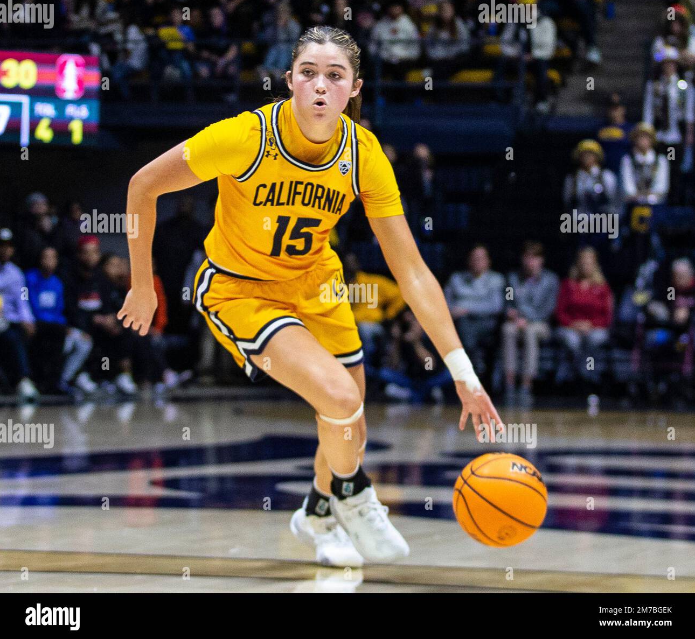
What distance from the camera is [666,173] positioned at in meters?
12.5

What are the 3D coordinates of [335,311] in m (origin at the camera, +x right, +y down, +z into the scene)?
(-0.05, -0.03, 4.77)

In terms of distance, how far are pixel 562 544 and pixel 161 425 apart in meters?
5.32

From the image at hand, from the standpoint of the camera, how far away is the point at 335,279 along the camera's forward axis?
482 cm

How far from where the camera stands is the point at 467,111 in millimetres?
14560

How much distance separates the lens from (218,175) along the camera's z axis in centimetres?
446

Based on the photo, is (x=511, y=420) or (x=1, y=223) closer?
(x=511, y=420)

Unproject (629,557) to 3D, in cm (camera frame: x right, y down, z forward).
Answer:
(117, 99, 483)

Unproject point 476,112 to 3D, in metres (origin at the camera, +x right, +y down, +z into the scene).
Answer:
(1.62, -2.60, 14.56)

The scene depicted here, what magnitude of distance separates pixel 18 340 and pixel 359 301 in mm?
3439

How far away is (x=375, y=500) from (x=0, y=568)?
1.45m

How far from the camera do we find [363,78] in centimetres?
1496

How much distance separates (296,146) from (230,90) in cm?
1105

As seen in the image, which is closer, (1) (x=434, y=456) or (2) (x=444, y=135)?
(1) (x=434, y=456)

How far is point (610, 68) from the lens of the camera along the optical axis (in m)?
16.4

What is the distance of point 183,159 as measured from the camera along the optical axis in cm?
428

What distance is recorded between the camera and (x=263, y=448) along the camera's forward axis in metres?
8.52

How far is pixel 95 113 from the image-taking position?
1397 centimetres

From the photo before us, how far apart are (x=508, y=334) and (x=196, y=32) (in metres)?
6.53

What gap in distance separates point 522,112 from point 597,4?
10.0 feet
